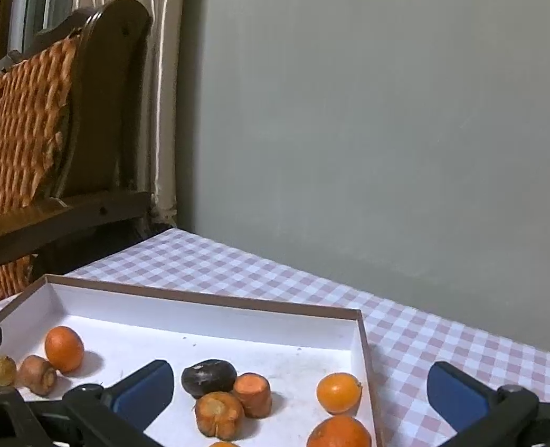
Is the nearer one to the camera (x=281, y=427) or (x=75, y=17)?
(x=281, y=427)

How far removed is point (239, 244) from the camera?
650mm

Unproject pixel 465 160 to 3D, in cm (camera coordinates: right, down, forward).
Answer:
(21.5, -7.7, 41.1)

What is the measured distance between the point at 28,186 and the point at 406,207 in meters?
0.602

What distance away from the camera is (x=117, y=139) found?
0.620 meters

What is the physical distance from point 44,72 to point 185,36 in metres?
0.276

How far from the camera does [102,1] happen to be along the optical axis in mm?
628

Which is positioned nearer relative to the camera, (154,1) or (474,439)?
(474,439)

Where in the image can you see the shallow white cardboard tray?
(353, 330)

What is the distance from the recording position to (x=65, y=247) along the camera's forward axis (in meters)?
0.542

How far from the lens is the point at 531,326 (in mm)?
388

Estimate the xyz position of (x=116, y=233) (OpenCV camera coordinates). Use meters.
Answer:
(-0.265, 0.011, 0.622)

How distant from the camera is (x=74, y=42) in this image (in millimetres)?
567

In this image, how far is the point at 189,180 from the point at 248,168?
14.0 centimetres

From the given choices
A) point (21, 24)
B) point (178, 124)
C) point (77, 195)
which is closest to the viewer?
point (77, 195)

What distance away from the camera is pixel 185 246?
1.924ft

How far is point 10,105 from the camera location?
718mm

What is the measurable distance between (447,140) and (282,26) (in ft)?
0.924
